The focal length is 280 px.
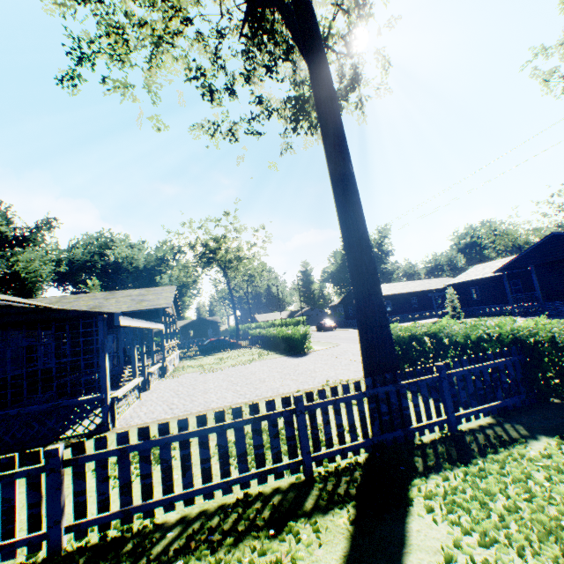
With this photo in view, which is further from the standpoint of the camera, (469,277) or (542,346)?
(469,277)

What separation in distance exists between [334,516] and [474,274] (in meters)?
40.7

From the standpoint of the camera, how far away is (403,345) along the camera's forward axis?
383 inches

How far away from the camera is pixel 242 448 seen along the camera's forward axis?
446cm

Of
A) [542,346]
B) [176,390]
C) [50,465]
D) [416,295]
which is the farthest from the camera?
[416,295]

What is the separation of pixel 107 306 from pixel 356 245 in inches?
728

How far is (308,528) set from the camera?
3.47m

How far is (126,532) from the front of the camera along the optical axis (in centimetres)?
384

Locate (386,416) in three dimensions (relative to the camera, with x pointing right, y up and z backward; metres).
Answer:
(1.92, -2.47, -5.19)

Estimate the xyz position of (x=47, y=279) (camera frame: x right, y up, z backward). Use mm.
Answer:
(-35108, 329, -42156)

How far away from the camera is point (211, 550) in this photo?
332cm

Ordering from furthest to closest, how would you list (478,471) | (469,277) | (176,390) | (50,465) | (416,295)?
1. (416,295)
2. (469,277)
3. (176,390)
4. (478,471)
5. (50,465)

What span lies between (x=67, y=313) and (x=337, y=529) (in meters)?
8.79

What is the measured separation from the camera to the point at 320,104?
21.1 ft

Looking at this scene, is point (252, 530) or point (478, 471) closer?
point (252, 530)

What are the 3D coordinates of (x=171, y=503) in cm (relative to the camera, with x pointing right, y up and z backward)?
(-159, -318, -405)

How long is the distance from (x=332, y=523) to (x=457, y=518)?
4.77ft

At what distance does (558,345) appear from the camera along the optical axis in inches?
217

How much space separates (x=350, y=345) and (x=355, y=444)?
17.7m

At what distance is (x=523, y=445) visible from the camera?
457 centimetres

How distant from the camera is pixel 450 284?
37.7 meters

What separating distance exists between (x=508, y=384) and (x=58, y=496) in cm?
815

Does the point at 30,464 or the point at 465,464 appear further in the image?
the point at 465,464
